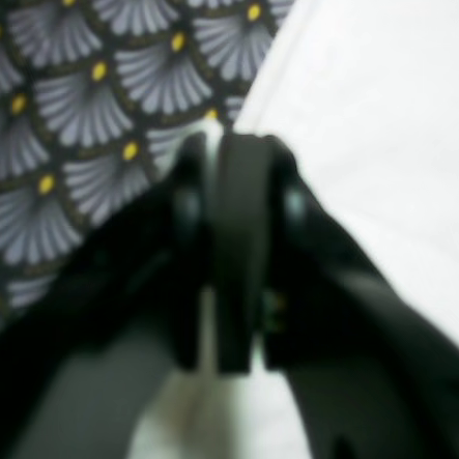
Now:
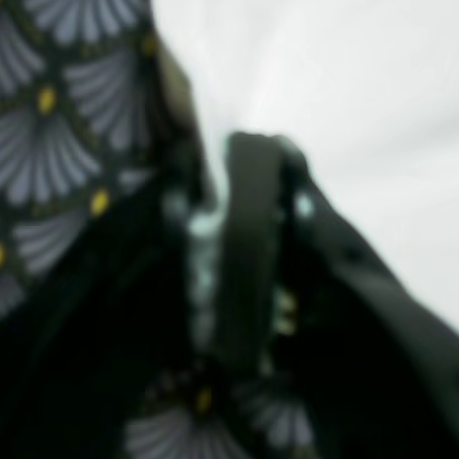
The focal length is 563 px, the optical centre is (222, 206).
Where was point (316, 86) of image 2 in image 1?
out of view
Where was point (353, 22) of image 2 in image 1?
out of view
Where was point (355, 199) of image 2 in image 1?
out of view
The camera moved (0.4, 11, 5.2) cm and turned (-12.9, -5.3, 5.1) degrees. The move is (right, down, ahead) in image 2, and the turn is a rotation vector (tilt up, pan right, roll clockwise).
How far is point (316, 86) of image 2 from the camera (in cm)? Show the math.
Same point in image 1: out of view, so can't triangulate
Estimated depth ≈ 12.1 cm
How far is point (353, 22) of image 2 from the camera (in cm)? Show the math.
Same point in image 1: out of view, so can't triangulate
Estimated depth ≈ 12.1 cm
